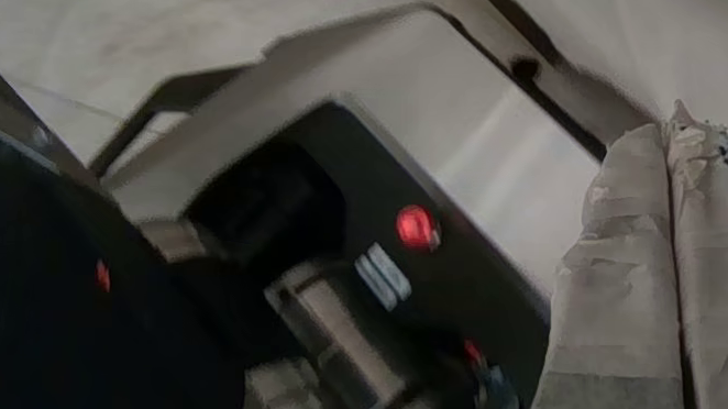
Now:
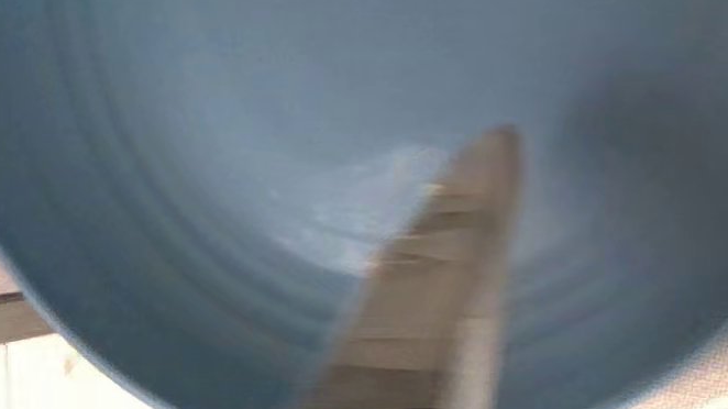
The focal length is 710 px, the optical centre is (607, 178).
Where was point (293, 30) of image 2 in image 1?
out of view
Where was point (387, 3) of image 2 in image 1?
out of view
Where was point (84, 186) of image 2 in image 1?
out of view
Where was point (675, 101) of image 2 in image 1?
out of view
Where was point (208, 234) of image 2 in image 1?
out of view
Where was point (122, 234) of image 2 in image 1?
out of view
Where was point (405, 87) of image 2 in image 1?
out of view
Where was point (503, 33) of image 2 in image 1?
out of view
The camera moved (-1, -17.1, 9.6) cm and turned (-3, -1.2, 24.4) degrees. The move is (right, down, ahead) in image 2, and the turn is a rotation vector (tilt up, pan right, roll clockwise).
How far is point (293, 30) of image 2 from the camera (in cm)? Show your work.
Same point in image 1: out of view, so can't triangulate
Depth ≈ 15.3 cm
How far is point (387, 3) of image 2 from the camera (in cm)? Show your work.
Same point in image 1: out of view, so can't triangulate
Depth ≈ 14.6 cm
